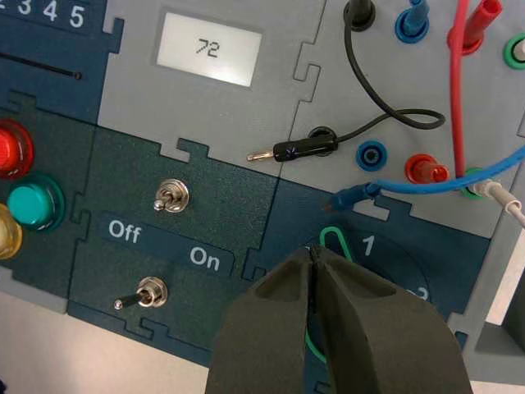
the small display at (x=206, y=48) width, estimated - 2.4 cm.
